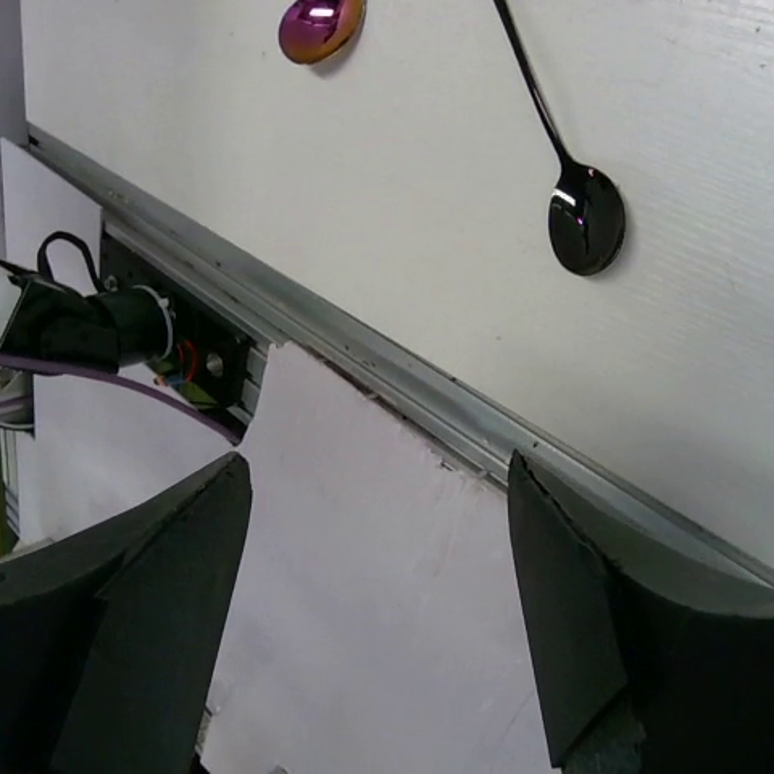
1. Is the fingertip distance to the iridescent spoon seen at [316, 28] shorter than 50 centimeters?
Yes
